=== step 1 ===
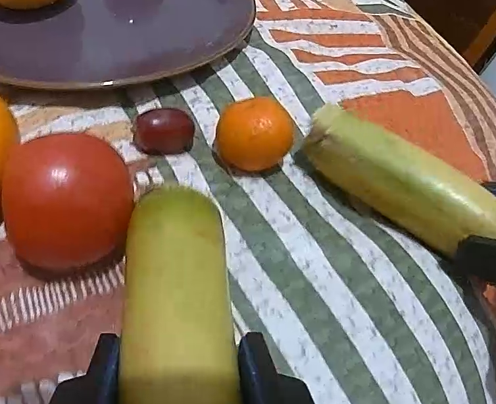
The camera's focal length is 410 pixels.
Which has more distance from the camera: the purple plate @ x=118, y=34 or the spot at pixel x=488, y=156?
spot at pixel x=488, y=156
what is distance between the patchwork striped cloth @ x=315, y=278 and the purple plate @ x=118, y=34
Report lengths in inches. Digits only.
6.9
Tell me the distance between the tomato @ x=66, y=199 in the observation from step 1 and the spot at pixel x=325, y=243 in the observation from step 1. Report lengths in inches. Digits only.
3.9
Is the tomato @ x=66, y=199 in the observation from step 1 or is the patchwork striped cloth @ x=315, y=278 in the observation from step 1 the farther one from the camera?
patchwork striped cloth
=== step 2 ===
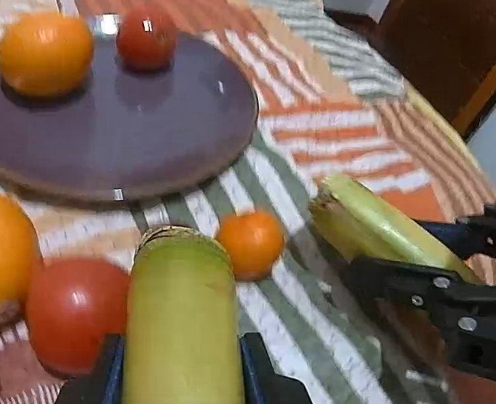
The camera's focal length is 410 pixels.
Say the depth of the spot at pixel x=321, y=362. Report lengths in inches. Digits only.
6.6
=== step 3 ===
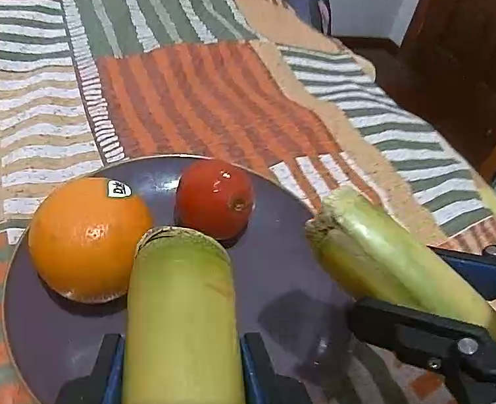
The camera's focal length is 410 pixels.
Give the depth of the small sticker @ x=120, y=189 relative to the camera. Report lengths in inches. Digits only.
7.7
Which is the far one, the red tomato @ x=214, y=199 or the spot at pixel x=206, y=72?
spot at pixel x=206, y=72
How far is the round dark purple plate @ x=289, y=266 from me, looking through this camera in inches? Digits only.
9.5
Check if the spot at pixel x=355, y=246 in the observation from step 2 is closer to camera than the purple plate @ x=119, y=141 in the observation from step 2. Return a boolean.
True
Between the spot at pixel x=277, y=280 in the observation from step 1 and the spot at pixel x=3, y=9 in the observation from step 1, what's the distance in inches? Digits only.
9.2
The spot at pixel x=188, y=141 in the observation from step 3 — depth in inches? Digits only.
12.1
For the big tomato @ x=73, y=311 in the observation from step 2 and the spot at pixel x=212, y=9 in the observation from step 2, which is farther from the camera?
spot at pixel x=212, y=9 in the observation from step 2
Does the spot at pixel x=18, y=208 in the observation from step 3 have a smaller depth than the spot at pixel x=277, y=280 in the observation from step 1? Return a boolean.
False
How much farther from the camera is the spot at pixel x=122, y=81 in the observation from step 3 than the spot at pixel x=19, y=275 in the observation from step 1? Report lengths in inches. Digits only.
8.4
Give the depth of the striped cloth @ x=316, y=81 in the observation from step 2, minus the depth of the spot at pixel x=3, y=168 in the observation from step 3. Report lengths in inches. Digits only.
3.5
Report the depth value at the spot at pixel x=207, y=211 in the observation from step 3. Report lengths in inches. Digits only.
8.8
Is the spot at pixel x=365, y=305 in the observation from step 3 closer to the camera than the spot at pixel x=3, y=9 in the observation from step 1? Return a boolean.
True
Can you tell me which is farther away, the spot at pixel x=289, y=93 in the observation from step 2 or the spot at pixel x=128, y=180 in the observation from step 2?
spot at pixel x=289, y=93 in the observation from step 2
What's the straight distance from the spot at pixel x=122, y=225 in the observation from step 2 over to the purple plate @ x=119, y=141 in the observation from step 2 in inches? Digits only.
2.5
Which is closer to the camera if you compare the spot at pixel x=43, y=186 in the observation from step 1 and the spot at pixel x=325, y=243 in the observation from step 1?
spot at pixel x=43, y=186 in the observation from step 1
